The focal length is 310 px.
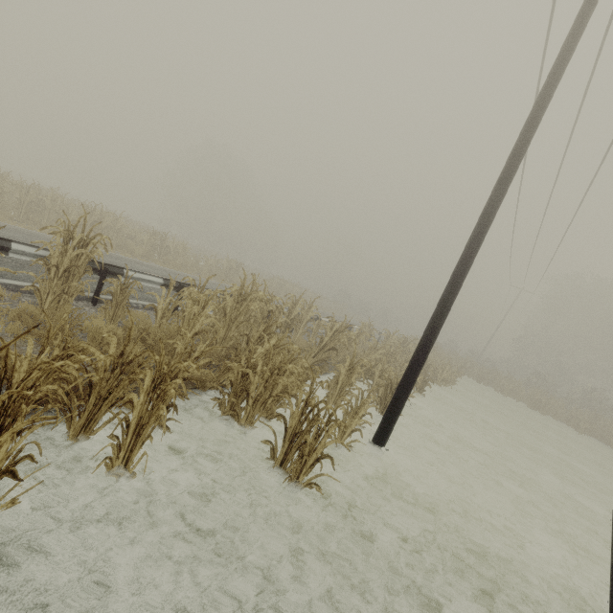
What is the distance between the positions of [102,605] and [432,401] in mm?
15344

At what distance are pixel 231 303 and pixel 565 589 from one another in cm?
758

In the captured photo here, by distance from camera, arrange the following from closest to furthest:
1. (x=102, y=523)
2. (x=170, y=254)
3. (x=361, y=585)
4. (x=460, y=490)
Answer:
(x=102, y=523)
(x=361, y=585)
(x=460, y=490)
(x=170, y=254)

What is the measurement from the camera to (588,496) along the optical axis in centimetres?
1062

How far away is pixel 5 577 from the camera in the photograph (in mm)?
2271

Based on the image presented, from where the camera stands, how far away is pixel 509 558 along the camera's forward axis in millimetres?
5168

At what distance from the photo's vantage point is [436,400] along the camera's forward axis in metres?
15.9

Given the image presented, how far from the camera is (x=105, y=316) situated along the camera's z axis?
577 centimetres

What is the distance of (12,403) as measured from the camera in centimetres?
199

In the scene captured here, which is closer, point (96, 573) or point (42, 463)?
point (96, 573)

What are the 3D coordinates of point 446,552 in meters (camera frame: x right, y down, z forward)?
(2.14, 3.74, 4.66)

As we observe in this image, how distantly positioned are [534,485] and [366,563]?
8.93 metres

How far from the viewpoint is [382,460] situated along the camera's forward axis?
266 inches

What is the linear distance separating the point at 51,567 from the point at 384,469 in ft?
18.1

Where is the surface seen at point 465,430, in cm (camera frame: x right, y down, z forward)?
(646, 506, 1250)

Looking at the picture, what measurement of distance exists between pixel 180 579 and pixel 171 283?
450cm

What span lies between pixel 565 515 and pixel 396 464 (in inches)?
215

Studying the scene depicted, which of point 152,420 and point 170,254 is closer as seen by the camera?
point 152,420

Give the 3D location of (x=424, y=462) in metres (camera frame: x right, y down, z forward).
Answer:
(2.96, 3.89, 7.67)

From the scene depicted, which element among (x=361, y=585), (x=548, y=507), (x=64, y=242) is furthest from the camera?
(x=548, y=507)

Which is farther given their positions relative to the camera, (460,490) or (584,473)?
(584,473)

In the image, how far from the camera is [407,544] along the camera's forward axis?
175 inches

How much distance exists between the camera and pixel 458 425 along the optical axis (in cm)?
1281
